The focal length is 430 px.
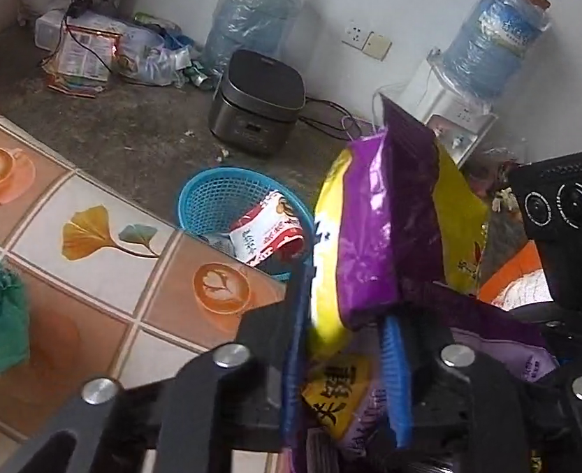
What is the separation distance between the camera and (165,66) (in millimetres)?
1231

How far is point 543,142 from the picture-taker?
5.339 feet

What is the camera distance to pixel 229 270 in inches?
12.34

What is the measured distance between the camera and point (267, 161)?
1.242 meters

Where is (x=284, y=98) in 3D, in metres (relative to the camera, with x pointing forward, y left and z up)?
(1.121, 0.022, 0.369)

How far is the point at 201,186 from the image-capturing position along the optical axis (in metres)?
0.771

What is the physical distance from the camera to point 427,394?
0.249 feet

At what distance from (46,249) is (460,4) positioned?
5.086ft

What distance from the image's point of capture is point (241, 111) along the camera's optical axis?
1098 mm

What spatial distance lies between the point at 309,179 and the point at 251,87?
32.9cm

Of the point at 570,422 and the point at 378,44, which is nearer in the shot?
the point at 570,422

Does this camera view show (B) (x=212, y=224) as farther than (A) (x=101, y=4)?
No

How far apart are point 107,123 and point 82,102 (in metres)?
0.113

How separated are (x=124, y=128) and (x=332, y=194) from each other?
1105 mm

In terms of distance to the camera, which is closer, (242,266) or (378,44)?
(242,266)

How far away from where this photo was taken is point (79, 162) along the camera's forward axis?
935mm

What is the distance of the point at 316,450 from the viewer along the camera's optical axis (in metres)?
0.119

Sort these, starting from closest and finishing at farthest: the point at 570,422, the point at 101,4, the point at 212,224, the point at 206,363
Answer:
1. the point at 570,422
2. the point at 206,363
3. the point at 212,224
4. the point at 101,4

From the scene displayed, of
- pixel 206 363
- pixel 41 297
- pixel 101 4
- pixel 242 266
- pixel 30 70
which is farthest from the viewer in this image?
pixel 101 4

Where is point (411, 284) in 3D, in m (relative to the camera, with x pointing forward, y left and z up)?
(0.095, -0.027, -0.011)

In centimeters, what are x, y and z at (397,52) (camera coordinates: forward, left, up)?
(147.2, -39.3, 68.4)

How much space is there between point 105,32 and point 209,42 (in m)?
0.370

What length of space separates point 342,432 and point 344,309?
0.054 m
